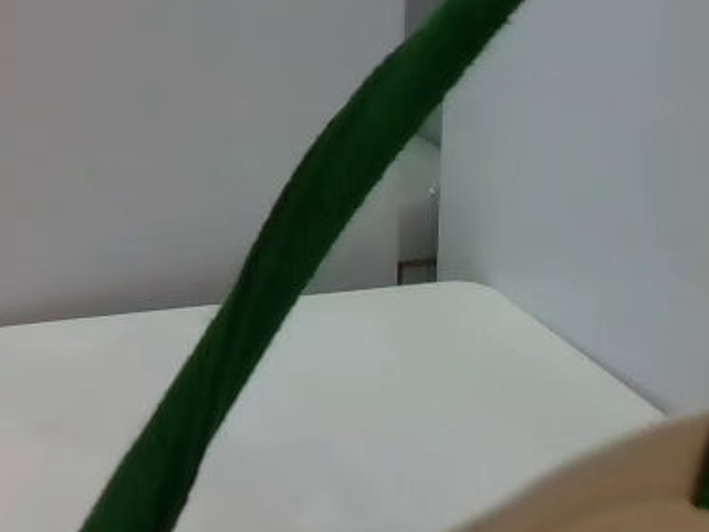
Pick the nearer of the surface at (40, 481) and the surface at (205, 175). surface at (40, 481)
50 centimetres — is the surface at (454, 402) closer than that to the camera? No.
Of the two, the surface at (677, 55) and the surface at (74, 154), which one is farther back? surface at (74, 154)
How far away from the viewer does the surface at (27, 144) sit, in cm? 73.4
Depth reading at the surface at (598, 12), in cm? 68.4
